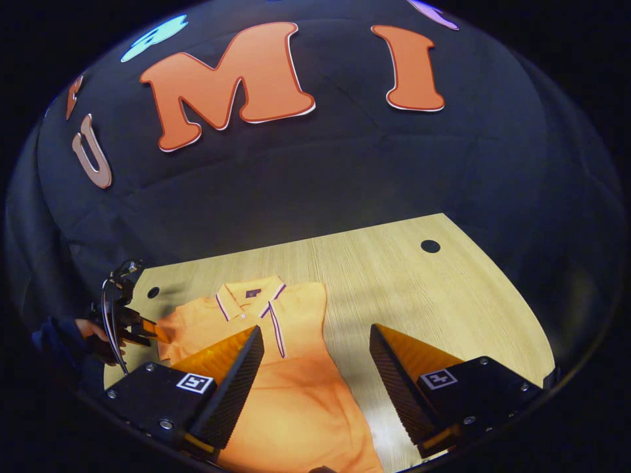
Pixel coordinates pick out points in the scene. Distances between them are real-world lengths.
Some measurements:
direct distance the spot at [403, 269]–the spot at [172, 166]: 59.0cm
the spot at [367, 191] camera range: 50.7cm
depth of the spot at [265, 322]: 37.5cm
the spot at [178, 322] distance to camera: 38.2cm
